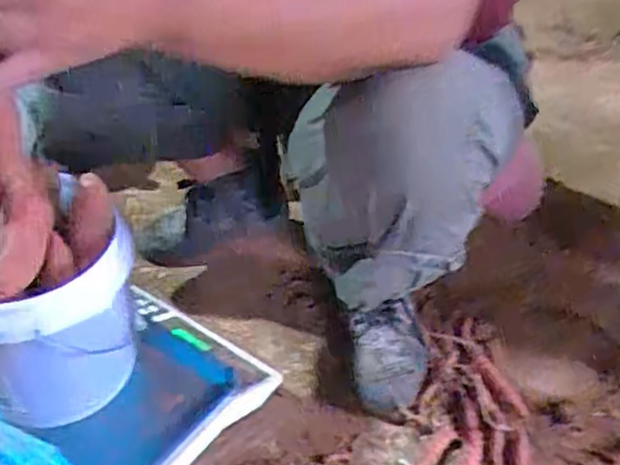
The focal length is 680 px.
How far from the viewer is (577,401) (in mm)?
848

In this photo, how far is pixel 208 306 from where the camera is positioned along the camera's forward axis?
1011 mm

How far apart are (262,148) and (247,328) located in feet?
0.814

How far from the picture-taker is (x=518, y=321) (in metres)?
0.992

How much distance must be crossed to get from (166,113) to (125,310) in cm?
28.7

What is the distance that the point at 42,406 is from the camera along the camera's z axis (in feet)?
2.176

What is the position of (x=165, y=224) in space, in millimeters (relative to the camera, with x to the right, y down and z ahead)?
(-220, -11, 1030)

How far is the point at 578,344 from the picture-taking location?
1.001 m

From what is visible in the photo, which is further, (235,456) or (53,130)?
(53,130)

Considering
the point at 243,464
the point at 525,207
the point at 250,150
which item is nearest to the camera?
the point at 243,464

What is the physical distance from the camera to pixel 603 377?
88.6 centimetres

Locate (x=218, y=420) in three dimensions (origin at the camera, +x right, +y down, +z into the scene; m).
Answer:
(-0.099, 0.203, 0.724)

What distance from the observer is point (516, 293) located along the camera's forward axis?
39.66 inches

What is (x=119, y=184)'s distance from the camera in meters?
1.123

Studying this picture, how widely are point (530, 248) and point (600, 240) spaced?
0.122 metres

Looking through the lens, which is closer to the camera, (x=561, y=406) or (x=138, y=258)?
(x=561, y=406)

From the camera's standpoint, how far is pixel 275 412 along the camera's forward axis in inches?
32.66

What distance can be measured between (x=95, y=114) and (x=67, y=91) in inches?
1.91

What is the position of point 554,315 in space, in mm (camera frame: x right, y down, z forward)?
(363, 124, 1015)

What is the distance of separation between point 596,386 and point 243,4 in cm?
65.7

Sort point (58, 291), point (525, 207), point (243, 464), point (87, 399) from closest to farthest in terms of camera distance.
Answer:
1. point (58, 291)
2. point (87, 399)
3. point (243, 464)
4. point (525, 207)

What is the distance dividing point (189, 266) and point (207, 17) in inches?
22.22

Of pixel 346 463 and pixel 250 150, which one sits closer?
pixel 346 463
